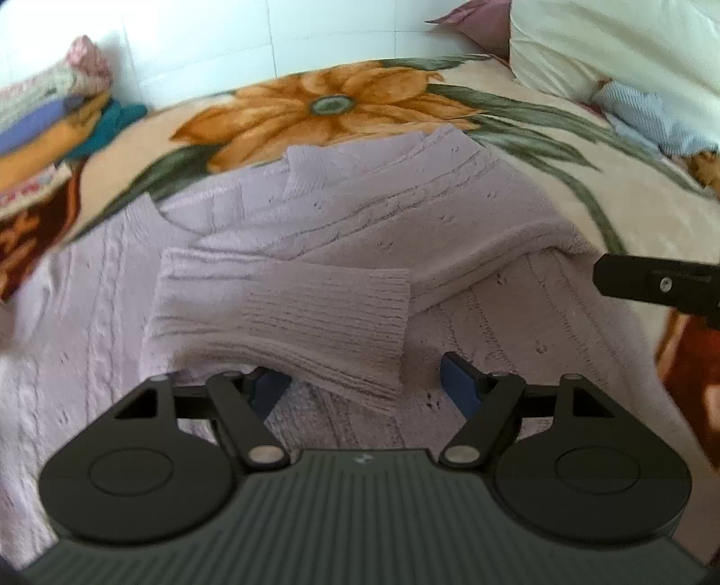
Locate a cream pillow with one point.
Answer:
(608, 45)

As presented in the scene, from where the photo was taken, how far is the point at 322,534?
4.0cm

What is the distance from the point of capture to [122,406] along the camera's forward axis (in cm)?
6.8

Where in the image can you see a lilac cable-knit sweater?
(405,212)

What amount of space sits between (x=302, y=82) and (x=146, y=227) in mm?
439

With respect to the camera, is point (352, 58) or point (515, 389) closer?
point (515, 389)

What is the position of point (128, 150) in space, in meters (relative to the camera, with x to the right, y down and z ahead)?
(-0.392, -0.210, 0.424)

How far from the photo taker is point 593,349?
0.162 meters

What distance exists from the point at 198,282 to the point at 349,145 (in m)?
0.207

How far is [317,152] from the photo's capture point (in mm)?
309

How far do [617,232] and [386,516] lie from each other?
0.308 metres

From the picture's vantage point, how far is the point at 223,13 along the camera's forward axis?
521 millimetres

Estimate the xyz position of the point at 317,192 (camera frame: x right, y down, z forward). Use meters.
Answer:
(-0.035, -0.063, 0.239)

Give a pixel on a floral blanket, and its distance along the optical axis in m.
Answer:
(324,104), 0.498 m

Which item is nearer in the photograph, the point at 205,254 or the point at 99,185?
the point at 205,254

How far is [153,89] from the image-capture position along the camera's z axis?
0.568 meters

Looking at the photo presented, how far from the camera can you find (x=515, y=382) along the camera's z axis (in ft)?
0.296

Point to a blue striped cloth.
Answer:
[644,117]

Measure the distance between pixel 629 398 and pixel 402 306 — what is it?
15.0 cm

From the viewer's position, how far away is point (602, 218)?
0.245m

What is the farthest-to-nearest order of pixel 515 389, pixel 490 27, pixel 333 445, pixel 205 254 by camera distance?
pixel 490 27
pixel 205 254
pixel 333 445
pixel 515 389

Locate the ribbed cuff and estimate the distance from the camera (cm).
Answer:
[288,315], 15.8 cm
